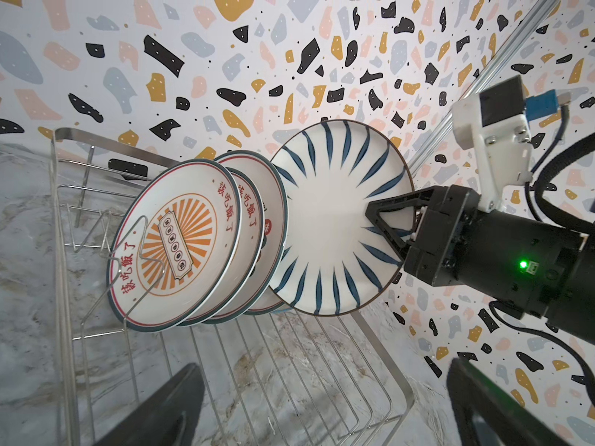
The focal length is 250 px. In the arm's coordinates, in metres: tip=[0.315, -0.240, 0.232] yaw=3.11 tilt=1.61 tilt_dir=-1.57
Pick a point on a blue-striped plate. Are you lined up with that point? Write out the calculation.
Blue-striped plate: at (331, 174)
Spot straight below the gripper: below the picture
Offset right in the picture: about -0.007 m
Offset up in the picture: about 0.225 m
Picture right, in the arm's axes = (cos(yaw), sin(yaw)) = (cos(3.11), sin(3.11)) = (-1.000, 0.032)
Picture up, in the arm's axes = (-sin(yaw), cos(yaw)) = (-0.032, -1.000)
Move = offset right * picture right + offset up * picture up = -0.007 * (-1.000, 0.032) + 0.225 * (-0.032, -1.000) = (0.000, -0.225) m
Goal = tip + move = (0.315, -0.240) + (0.000, -0.225) = (0.315, -0.465) m
Distance to move = sqrt(0.000^2 + (-0.225)^2) = 0.225 m
Lined up (within 0.02 m)? 0.225 >= 0.02, so no
